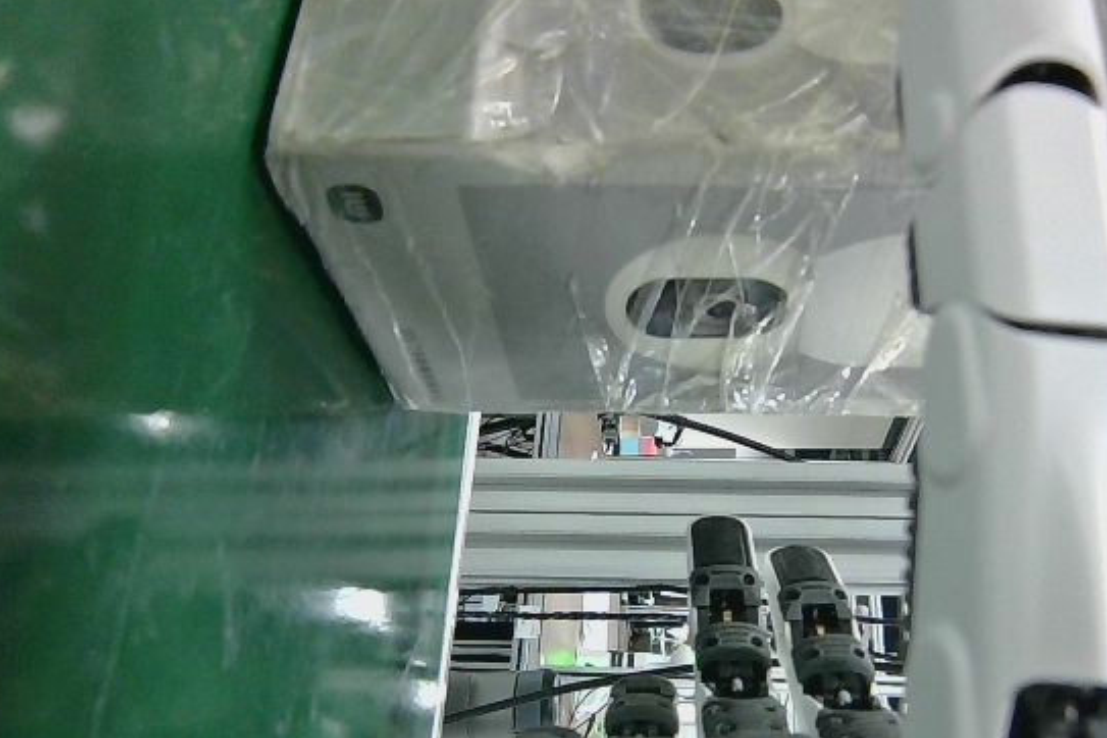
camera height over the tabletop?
2.3 inches
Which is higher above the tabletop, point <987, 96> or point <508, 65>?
Point <987, 96>
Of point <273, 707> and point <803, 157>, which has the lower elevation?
Point <273, 707>
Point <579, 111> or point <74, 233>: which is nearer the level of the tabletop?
Point <74, 233>
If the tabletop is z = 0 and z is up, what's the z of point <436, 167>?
1.0 inches
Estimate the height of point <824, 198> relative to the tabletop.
3.3 inches
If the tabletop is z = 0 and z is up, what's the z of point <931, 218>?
3.2 inches
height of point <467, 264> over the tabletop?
1.1 inches
